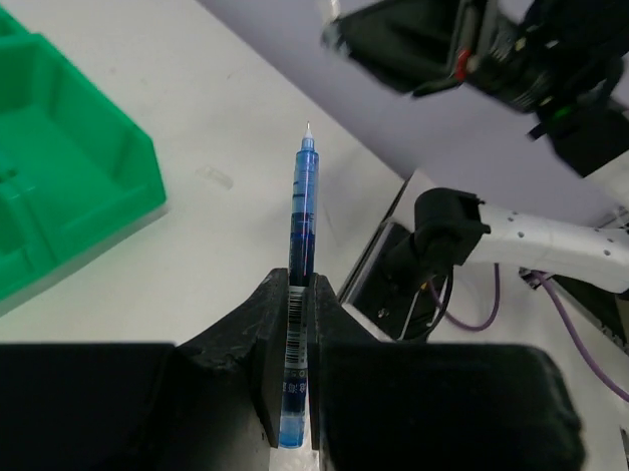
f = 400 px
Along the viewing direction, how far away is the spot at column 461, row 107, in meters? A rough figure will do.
Estimated at 0.67 m.
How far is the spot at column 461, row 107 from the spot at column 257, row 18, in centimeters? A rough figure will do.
About 40 cm, straight-line.
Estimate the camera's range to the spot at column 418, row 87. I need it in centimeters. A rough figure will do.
That's 29 cm.
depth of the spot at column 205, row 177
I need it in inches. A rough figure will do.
I'd say 19 in.
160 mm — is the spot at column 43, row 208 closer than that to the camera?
no
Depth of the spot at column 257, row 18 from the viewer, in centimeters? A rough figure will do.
Roughly 72 cm from the viewpoint.
